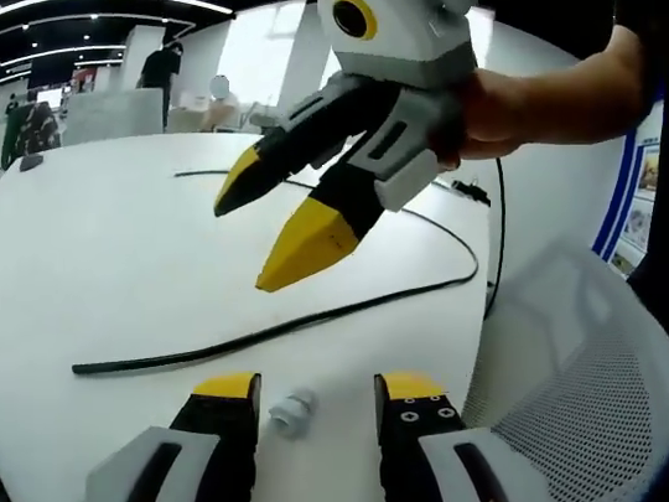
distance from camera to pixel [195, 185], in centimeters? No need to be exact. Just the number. 42
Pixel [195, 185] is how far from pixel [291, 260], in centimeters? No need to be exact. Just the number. 40
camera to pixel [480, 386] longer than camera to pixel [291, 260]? Yes.
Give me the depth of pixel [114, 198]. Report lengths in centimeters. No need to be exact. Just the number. 30
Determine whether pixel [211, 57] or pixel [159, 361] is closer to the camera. pixel [159, 361]
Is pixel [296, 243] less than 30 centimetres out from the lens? Yes.
